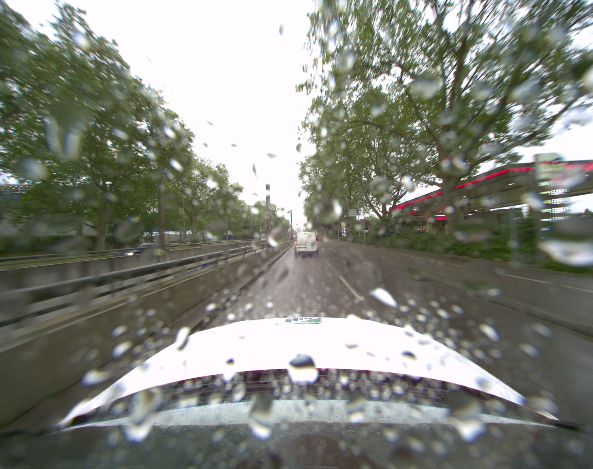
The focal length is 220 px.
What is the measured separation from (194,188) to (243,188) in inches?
371

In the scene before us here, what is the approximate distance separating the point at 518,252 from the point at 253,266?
11.4 m

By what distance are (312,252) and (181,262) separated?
10992mm

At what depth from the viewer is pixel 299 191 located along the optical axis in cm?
4943

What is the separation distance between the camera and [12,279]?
7.62 m

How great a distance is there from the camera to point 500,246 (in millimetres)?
10363

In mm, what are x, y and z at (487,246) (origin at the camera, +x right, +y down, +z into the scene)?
(8872, 610, 10515)

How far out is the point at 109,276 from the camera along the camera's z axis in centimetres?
1136

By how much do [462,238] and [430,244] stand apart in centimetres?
266

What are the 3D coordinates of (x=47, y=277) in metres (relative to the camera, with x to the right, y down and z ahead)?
(-9.89, 1.72, 8.68)

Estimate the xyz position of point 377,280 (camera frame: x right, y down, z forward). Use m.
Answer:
(2.58, 1.56, 7.41)

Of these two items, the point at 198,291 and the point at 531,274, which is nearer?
the point at 198,291

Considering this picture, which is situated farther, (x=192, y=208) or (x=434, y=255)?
(x=192, y=208)

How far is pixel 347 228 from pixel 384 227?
24.6 metres

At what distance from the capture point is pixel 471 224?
2752cm

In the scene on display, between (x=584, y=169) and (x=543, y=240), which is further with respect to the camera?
(x=584, y=169)

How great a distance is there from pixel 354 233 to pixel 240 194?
2627cm

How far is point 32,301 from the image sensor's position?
26.8 ft

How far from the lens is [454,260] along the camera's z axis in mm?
10391

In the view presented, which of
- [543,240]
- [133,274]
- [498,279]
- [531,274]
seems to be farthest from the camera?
[133,274]

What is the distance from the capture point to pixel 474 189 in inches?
819

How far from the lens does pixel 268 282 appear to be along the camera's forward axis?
285 inches

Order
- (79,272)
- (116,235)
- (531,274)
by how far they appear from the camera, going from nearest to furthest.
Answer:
1. (531,274)
2. (79,272)
3. (116,235)
